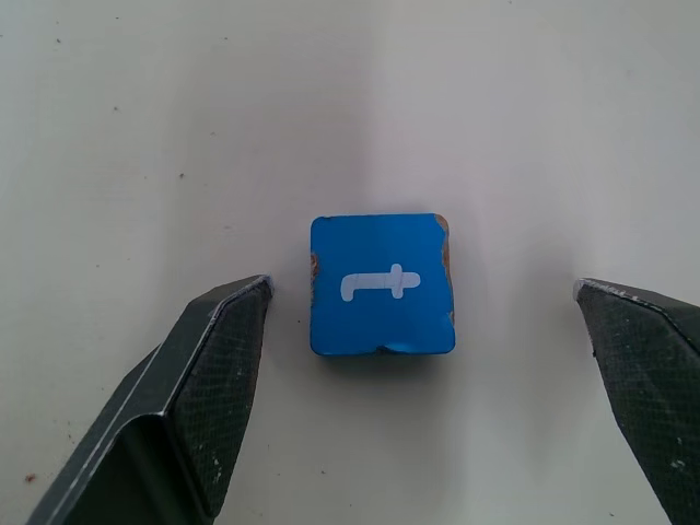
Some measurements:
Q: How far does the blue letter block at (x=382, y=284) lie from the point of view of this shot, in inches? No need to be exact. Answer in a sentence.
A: The blue letter block at (x=382, y=284) has a depth from the camera of 4 inches.
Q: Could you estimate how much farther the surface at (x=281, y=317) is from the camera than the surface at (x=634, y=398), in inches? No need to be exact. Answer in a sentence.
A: The front-to-back separation from the surface at (x=634, y=398) back to the surface at (x=281, y=317) is 1 inch.
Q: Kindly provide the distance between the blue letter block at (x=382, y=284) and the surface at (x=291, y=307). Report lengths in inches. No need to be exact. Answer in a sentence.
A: The estimated distance from the surface at (x=291, y=307) to the blue letter block at (x=382, y=284) is 1 inch.
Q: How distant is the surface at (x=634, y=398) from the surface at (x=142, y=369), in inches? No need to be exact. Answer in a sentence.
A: The direct distance between the surface at (x=142, y=369) and the surface at (x=634, y=398) works out to 3 inches.
